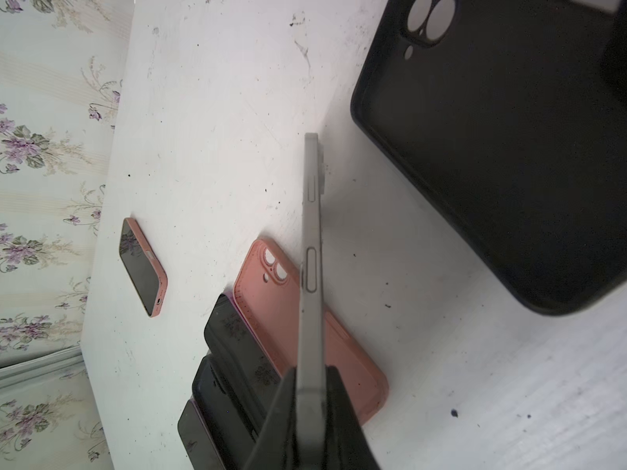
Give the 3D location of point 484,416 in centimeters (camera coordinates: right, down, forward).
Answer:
(8.9, 8.9, 14.0)

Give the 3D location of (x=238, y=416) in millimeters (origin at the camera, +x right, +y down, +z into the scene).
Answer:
(-76, 170, 267)

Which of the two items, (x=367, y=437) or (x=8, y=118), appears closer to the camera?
(x=367, y=437)

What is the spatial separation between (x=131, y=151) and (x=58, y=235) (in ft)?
0.958

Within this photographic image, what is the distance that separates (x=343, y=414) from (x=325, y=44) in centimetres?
20.9

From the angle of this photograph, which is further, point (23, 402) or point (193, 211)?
point (23, 402)

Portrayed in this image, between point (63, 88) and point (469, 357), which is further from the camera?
point (63, 88)

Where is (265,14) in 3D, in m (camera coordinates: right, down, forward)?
(-0.041, -0.177, 0.225)

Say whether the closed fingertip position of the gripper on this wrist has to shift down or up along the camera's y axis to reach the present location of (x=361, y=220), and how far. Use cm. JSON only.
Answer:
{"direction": "up", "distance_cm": 5.9}

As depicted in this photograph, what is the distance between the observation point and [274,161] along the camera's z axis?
22.6cm

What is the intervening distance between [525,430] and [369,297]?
9.5 centimetres

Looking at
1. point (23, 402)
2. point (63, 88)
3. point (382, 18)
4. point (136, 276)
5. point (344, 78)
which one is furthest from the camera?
point (23, 402)

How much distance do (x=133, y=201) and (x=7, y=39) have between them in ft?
0.857

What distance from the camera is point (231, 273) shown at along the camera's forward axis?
0.272 meters

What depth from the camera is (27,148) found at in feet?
1.466

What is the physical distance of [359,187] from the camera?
177mm

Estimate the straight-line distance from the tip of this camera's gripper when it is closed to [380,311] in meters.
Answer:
0.090

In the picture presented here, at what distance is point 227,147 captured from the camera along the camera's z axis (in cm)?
26.6

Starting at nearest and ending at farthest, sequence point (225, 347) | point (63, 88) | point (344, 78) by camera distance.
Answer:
point (344, 78)
point (225, 347)
point (63, 88)

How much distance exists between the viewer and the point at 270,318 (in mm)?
234

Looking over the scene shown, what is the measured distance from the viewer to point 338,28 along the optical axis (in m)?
0.182

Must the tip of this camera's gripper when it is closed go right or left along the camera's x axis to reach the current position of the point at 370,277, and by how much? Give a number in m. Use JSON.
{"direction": "right", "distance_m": 0.039}

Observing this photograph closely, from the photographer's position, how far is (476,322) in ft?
0.459

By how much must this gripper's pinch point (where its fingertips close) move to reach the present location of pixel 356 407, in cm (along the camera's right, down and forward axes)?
(3.1, 6.3, 9.1)

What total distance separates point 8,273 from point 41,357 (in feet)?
0.841

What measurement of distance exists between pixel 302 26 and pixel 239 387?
0.998 feet

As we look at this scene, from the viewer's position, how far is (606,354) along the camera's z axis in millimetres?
112
